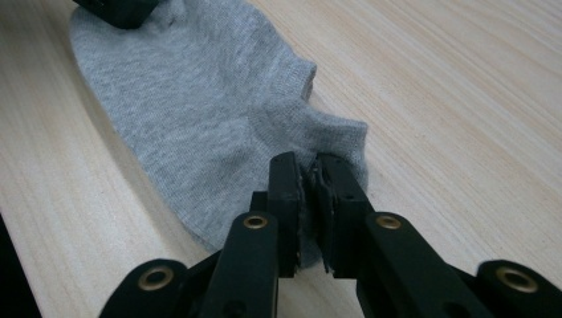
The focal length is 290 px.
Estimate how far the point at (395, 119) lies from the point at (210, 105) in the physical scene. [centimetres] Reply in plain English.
About 8.8 cm, straight-line.
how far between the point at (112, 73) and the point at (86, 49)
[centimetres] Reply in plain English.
Roughly 1.5 cm.
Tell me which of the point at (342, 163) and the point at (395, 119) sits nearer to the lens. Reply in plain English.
The point at (342, 163) is closest.
